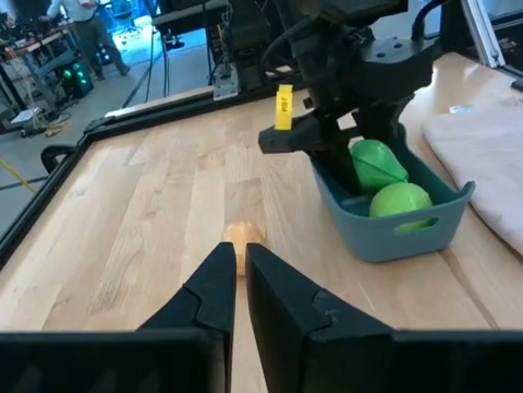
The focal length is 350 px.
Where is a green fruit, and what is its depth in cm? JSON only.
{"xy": [379, 169], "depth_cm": 32.6}
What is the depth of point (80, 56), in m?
4.592
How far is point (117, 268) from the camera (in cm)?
39.9
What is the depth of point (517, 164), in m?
0.337
